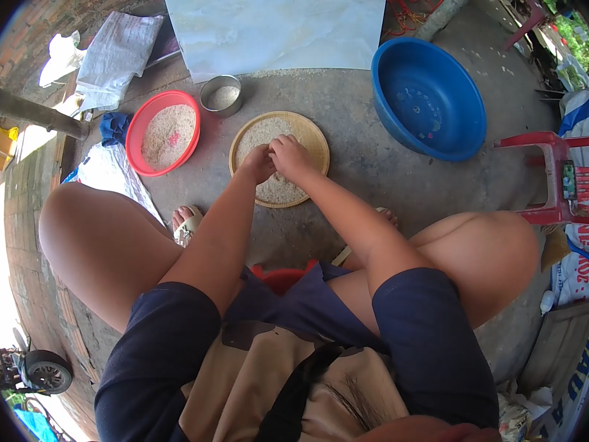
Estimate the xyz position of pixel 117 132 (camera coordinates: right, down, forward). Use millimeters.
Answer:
(-615, -301, 561)

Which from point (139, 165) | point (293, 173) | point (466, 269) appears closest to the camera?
point (466, 269)

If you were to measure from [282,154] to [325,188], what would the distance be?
135 millimetres

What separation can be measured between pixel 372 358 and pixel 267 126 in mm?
590

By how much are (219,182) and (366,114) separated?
0.474 meters

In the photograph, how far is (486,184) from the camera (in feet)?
1.996

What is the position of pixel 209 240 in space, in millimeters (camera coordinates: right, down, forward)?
(-114, 27, 289)

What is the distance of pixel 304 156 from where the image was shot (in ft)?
1.522

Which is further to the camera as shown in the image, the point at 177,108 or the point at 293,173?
the point at 177,108

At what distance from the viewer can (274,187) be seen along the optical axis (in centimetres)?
59.9

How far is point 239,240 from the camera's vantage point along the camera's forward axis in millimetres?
324

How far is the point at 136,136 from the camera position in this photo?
0.559m

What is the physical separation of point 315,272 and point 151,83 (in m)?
0.829

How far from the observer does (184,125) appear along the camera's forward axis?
0.585 m

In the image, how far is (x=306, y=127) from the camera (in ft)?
1.956

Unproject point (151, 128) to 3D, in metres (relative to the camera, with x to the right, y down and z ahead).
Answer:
(-0.454, -0.291, 0.571)

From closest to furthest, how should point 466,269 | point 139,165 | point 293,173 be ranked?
point 466,269 < point 293,173 < point 139,165

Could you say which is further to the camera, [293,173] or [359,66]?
[359,66]

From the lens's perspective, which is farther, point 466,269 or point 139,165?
point 139,165

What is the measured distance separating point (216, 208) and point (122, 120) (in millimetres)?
620

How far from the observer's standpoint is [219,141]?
60.9 centimetres

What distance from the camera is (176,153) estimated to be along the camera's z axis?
0.585m

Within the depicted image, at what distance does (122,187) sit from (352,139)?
729mm
